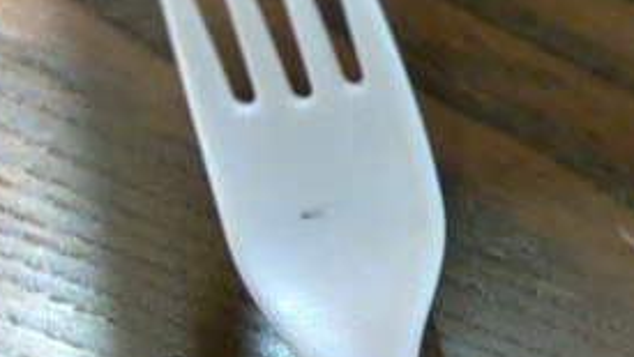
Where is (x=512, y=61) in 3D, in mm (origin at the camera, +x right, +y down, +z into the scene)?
(23, -14, 85)

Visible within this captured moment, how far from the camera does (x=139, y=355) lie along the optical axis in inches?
4.17

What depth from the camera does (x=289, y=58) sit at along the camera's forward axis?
0.087 meters

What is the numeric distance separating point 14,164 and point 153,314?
0.081 feet

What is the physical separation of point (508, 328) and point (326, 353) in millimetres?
24

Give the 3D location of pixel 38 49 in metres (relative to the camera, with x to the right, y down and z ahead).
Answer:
(-0.031, -0.015, 0.093)

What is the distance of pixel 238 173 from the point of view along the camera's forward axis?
9.1 cm

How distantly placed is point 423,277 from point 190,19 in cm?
4.0

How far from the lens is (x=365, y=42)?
0.085 meters

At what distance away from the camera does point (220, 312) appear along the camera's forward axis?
0.102m

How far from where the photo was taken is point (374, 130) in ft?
0.285

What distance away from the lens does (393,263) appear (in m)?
0.091

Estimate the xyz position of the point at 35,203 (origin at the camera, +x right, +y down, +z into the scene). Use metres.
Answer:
(-0.033, 0.003, 0.100)

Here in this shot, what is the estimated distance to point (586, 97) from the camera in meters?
0.085

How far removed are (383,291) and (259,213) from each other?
0.018 m

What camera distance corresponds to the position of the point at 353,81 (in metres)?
0.086

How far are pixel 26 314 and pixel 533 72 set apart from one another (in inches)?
2.79
